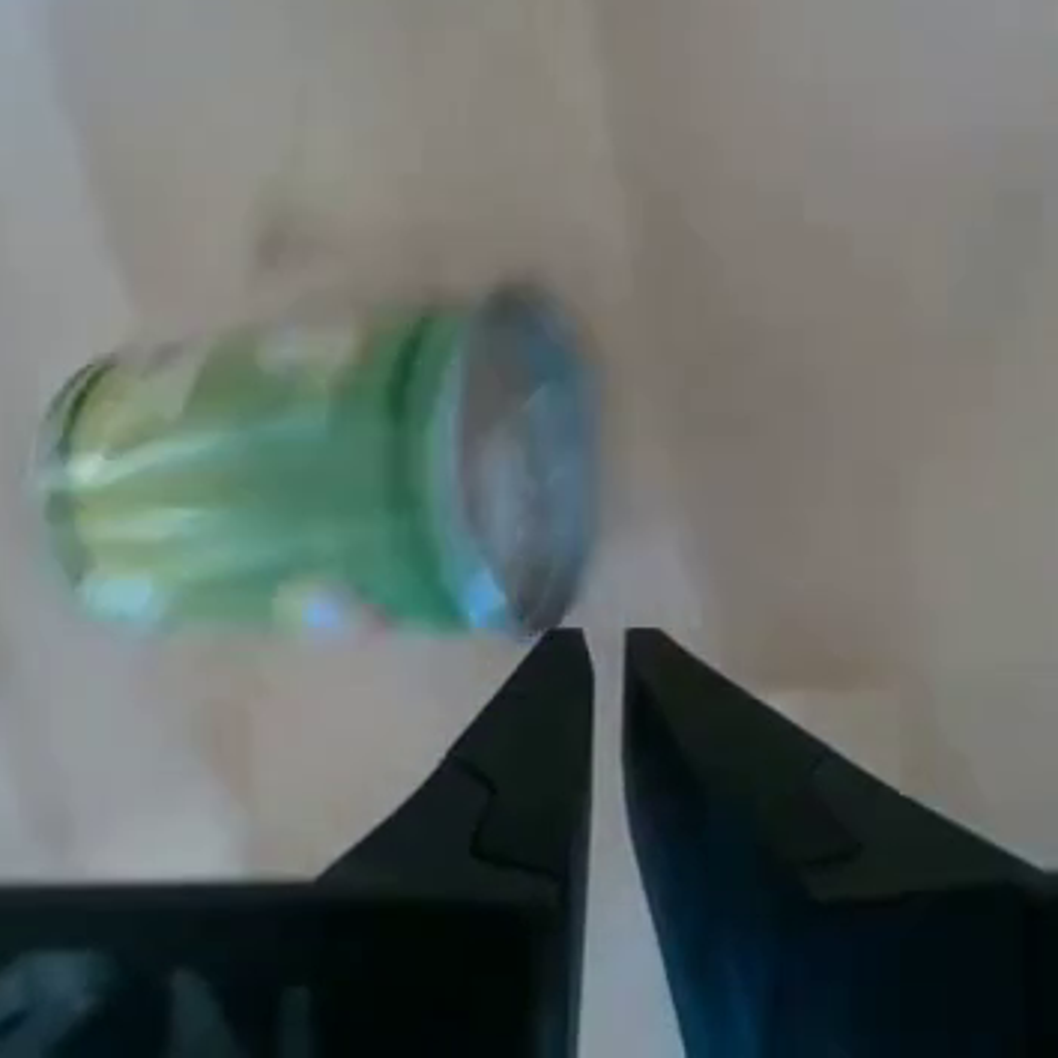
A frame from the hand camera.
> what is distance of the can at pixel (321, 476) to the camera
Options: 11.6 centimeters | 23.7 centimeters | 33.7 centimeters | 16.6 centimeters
16.6 centimeters
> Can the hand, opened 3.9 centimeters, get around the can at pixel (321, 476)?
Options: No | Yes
No
